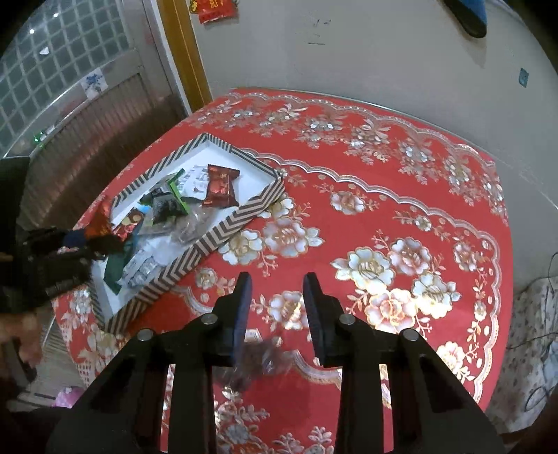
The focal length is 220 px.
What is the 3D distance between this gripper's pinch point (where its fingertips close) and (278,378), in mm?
123

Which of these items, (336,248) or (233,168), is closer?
(336,248)

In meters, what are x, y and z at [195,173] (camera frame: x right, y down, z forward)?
(-0.131, -0.088, 0.321)

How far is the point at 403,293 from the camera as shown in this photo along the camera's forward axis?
0.675 feet

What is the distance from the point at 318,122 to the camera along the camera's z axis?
0.41 metres

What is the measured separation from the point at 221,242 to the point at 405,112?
53.9 cm

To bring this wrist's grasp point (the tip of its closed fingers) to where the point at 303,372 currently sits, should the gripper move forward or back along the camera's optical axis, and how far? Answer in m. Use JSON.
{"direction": "forward", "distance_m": 0.049}

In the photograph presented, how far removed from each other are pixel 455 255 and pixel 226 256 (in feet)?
1.02

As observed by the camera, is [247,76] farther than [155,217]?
Yes

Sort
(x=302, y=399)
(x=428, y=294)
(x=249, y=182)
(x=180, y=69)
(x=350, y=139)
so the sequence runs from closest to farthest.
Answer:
(x=302, y=399)
(x=428, y=294)
(x=249, y=182)
(x=350, y=139)
(x=180, y=69)

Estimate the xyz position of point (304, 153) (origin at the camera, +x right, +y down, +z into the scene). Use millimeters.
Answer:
(48, -131, 359)

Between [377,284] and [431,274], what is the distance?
7.8cm

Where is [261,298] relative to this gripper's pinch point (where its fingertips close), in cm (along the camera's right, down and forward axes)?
(-1.8, 4.1, 9.9)

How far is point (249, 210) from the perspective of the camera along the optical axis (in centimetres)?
26.9

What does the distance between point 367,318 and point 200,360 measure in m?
0.20

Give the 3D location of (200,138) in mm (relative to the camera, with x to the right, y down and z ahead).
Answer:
(-151, -177, 380)

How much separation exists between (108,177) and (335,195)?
2.342ft

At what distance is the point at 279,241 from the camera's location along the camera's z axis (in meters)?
0.27

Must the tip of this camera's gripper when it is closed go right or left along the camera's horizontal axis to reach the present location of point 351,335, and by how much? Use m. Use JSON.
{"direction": "right", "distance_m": 0.026}

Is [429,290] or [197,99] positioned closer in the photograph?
[429,290]

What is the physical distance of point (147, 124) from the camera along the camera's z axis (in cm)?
59.9

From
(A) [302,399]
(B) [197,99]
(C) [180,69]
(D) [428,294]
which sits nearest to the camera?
(A) [302,399]

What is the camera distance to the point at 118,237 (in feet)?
0.61

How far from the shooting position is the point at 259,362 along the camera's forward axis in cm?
18.9

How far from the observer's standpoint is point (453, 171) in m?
0.30

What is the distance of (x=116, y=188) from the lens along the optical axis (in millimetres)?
390

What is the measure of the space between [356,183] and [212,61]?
0.70 m
